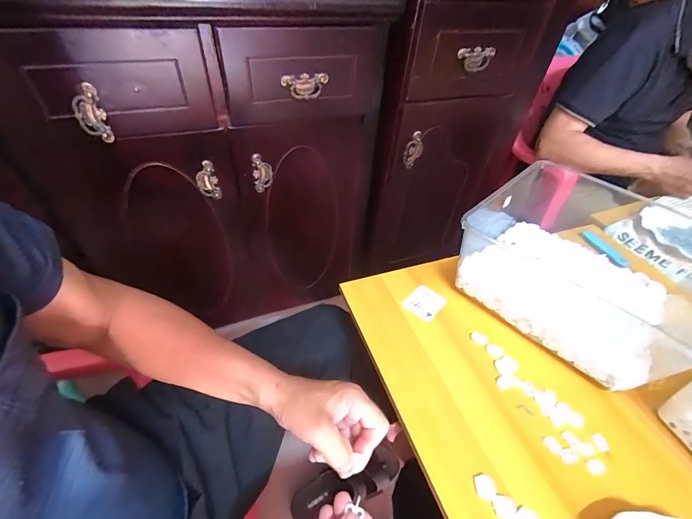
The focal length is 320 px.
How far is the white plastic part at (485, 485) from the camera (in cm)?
35.2
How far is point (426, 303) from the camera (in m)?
0.527
